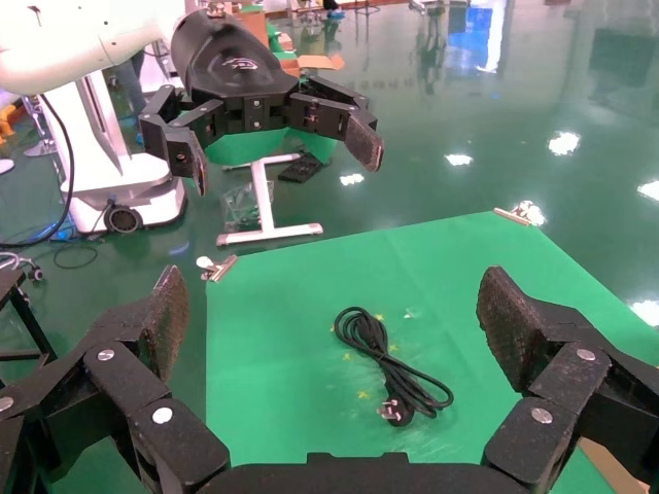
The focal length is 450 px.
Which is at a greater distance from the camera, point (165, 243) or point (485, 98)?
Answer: Point (485, 98) is further.
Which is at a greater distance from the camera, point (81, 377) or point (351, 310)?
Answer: Point (351, 310) is further.
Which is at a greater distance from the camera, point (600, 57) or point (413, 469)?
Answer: Point (600, 57) is further.
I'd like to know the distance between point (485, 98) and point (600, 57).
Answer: They're about 1.40 metres apart.
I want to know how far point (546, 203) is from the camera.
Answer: Estimated at 2.11 metres.
